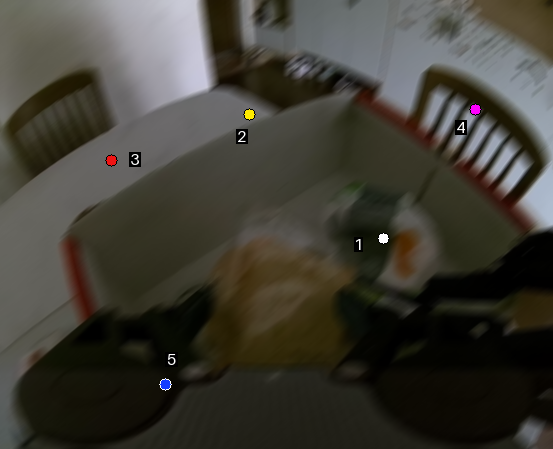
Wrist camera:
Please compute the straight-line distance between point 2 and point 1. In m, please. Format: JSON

{"result_m": 0.301}

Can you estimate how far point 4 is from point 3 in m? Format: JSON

{"result_m": 0.867}

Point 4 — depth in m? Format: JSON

{"result_m": 0.537}

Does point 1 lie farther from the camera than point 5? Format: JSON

{"result": true}

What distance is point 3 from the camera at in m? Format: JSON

{"result_m": 0.334}

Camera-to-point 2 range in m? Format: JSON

{"result_m": 0.388}

